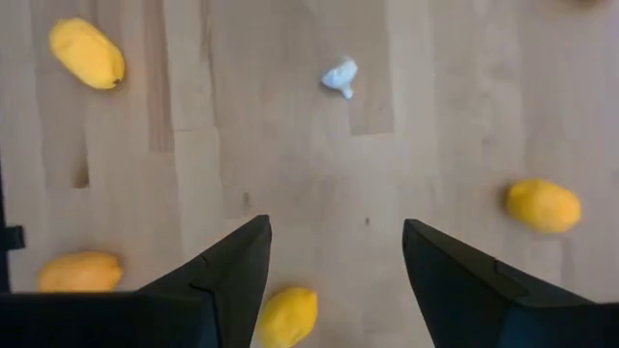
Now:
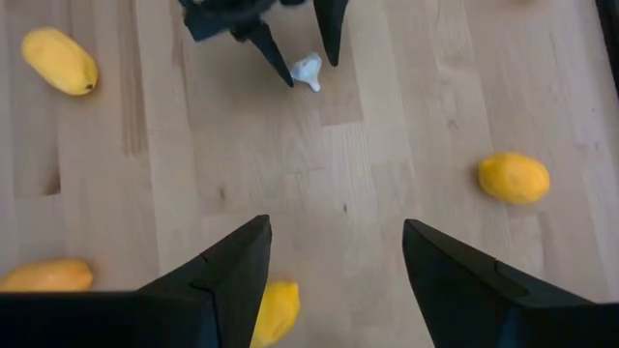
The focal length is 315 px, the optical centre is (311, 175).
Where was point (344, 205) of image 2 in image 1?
[367, 218]
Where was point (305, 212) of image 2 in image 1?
[328, 221]
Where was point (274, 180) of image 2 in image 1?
[299, 187]
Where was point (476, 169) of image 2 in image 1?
[505, 192]
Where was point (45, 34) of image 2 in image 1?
[73, 27]
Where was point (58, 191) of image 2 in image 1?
[87, 185]
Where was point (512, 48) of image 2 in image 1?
[561, 62]
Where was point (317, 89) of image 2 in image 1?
[349, 97]
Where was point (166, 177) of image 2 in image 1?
[192, 178]
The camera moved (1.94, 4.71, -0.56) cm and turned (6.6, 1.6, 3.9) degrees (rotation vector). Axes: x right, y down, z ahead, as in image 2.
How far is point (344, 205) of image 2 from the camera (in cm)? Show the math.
Match in image 1: (367, 218)
Lens distortion: small
With the camera's turn undone = (367, 218) rotated by (-6.6, -1.6, -3.9) degrees = (363, 252)
Shift in y = 252 - 205 = 47 px
Pixels from centre = 252 - 175 = 77 px
Depth = (focal length * move down - pixels from centre * move ahead) / shift = (315 * 4.71 - 77 * (-0.56)) / 47 = (1483.65 - (-43.12)) / 47 = 1526.77 / 47 = 32.5 cm
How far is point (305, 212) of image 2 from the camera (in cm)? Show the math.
Match in image 1: (328, 221)
Lens distortion: small
With the camera's turn undone = (328, 221) rotated by (-6.6, -1.6, -3.9) degrees = (324, 258)
Shift in y = 258 - 212 = 46 px
Pixels from centre = 258 - 175 = 83 px
Depth = (focal length * move down - pixels from centre * move ahead) / shift = (315 * 4.71 - 83 * (-0.56)) / 46 = (1483.65 - (-46.48)) / 46 = 1530.13 / 46 = 33.3 cm
